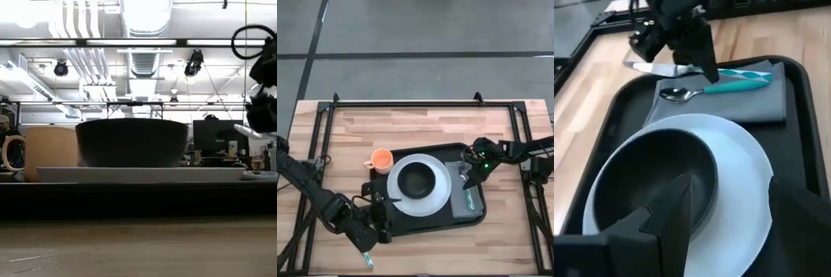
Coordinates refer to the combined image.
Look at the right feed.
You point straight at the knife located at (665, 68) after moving 9.5 cm to the left and 2.2 cm up.
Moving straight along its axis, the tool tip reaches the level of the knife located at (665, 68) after 39.9 cm.
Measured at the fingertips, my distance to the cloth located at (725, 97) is 32.3 cm.
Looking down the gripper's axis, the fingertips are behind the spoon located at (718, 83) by 34.4 cm.
